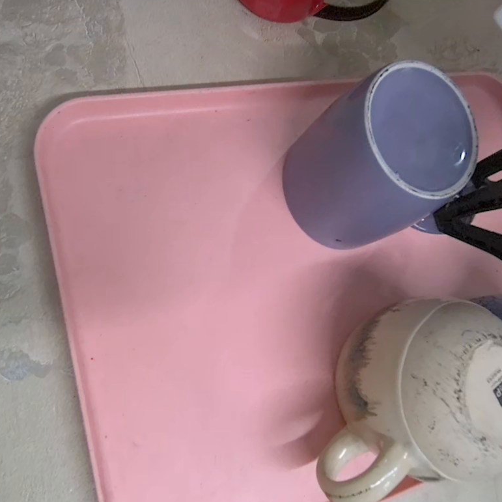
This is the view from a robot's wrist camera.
direction to move the pink tray at <215, 310> to reach the cream mug at <436, 378>, left or right: right
the on-screen vertical direction for getting the cream mug at <436, 378> to the purple mug at <379, 161> is up
Horizontal move in the image needed to bring the pink tray at <215, 310> to the purple mug at <379, 161>: right.
Considering only the image's vertical axis, the way the pink tray at <215, 310> lies from the purple mug at <379, 161> is down.
